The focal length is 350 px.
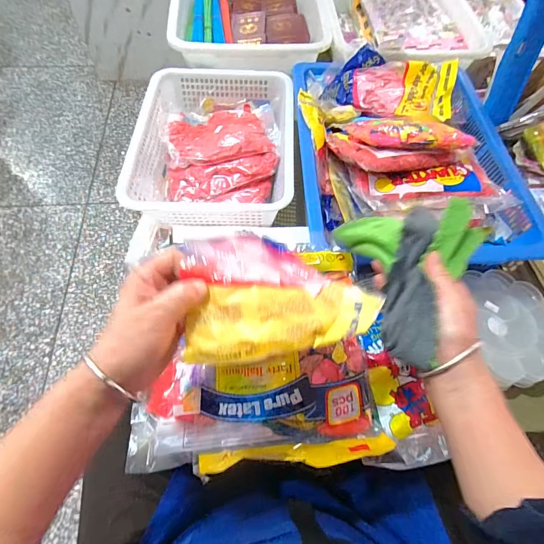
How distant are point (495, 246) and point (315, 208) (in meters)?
0.314

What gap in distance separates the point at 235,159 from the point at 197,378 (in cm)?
43.9

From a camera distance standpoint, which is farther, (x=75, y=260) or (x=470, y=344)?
(x=75, y=260)

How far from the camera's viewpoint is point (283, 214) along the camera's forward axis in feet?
2.296

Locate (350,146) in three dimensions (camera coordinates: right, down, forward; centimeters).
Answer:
(12.6, -20.0, 56.1)

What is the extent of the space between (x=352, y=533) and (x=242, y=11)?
1196 millimetres

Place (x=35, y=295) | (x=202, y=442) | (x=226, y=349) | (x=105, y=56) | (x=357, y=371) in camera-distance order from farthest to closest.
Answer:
1. (x=105, y=56)
2. (x=35, y=295)
3. (x=357, y=371)
4. (x=202, y=442)
5. (x=226, y=349)

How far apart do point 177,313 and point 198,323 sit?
0.82 inches

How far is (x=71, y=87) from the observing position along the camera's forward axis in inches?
68.53

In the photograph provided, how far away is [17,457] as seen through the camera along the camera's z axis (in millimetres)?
246

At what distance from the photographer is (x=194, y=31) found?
0.841 m

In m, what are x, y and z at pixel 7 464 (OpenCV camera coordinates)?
(-0.184, 0.134, 0.245)

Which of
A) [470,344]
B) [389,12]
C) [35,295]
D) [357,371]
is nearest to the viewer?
[470,344]

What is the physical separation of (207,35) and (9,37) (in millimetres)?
1869

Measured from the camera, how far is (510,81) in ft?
2.029

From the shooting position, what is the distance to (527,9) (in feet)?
1.843

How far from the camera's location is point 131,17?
5.058 ft

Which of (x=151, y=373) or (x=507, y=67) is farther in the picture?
(x=507, y=67)

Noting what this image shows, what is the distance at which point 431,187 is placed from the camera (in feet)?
1.738

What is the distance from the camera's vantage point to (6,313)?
1130 millimetres

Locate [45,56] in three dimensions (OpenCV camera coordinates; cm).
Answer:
(-119.5, -113.5, 185.5)

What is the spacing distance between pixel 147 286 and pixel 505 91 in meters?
0.708

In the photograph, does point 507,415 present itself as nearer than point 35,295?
Yes
